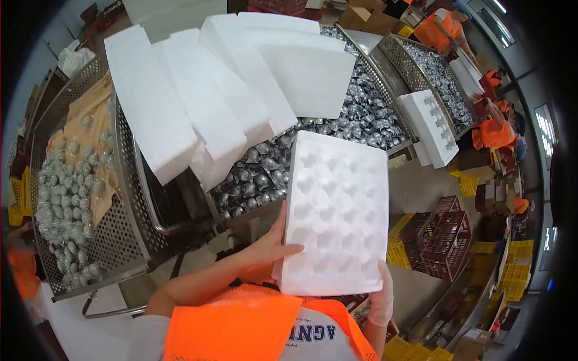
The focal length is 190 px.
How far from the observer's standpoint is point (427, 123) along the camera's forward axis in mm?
628

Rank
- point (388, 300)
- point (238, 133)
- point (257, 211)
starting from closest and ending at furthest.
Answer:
point (238, 133) < point (388, 300) < point (257, 211)

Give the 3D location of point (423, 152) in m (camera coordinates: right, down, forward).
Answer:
(0.681, -0.168, 0.701)

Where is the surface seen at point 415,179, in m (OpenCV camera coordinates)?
(1.541, -0.086, 1.760)

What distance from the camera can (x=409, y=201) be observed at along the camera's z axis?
1.69m

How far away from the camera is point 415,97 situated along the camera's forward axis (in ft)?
2.05

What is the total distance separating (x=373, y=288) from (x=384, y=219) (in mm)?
175

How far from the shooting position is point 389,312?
0.33 m

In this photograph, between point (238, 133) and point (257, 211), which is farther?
point (257, 211)

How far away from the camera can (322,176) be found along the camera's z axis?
41.8 cm

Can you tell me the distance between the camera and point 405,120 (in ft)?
2.32

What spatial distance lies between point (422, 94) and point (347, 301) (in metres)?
1.08

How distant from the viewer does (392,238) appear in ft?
4.52

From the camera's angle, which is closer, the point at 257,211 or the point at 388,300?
the point at 388,300

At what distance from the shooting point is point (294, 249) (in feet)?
1.18

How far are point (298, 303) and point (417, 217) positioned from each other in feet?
5.09

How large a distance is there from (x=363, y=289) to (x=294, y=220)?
0.785 ft

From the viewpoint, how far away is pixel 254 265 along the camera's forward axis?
34.3 cm

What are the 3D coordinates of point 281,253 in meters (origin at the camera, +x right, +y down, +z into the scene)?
(-0.004, 0.133, 0.351)

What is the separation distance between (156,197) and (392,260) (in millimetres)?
1799

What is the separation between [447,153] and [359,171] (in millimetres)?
643

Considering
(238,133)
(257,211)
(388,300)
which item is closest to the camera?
(238,133)
